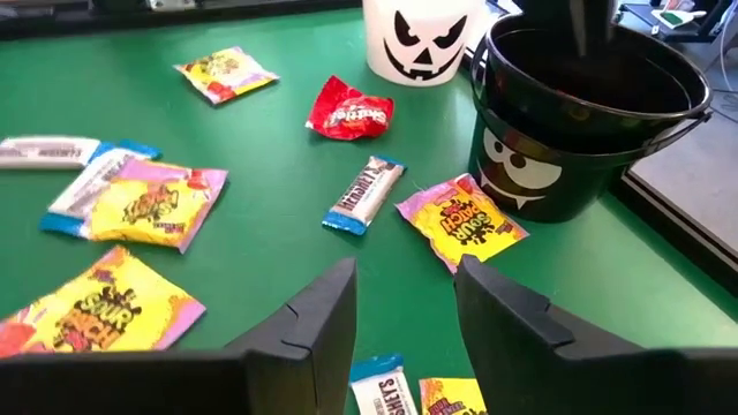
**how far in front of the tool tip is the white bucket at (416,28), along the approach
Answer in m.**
Around 0.316 m to go.

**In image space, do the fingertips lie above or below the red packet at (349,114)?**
The fingertips appear below the red packet at (349,114) in the photo.

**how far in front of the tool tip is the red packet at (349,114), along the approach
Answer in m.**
Around 0.271 m to go.

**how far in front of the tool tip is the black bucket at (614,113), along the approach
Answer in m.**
Around 0.121 m to go.

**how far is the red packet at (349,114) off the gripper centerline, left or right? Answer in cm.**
Just about 3.6 cm left.

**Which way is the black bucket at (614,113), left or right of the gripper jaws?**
Looks like right.

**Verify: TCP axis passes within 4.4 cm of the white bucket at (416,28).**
Nope.

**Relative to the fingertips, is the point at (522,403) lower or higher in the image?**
In the image, the point at (522,403) appears lower than the fingertips.

